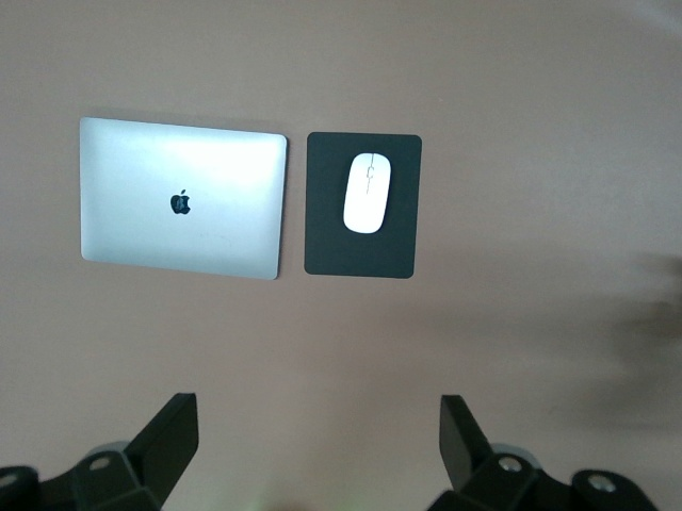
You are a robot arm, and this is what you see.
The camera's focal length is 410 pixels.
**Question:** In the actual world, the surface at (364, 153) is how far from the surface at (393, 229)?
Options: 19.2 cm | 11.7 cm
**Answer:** 11.7 cm

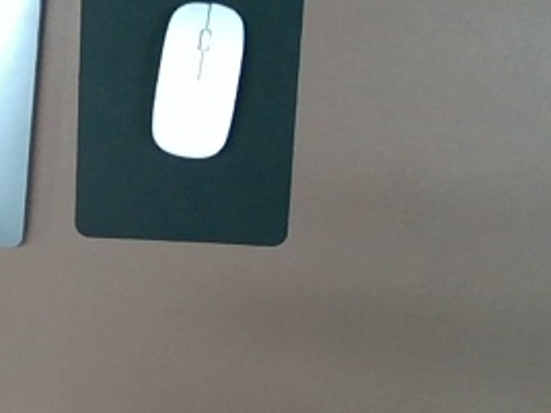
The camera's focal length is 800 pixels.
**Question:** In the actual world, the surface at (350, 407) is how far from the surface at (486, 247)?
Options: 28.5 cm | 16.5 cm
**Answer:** 16.5 cm

